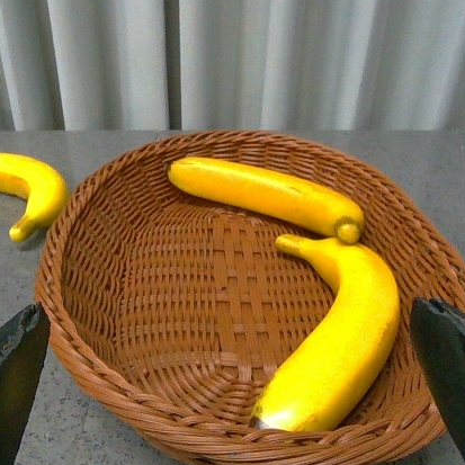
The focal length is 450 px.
[request] Forward distance along the approach axis, fingertips to the long banana at pixel column 287, row 197? Round it.
[reply] 25 cm
[request] how far r the fingers from the shorter banana at pixel column 17, row 175
Round it.
[reply] 40 cm
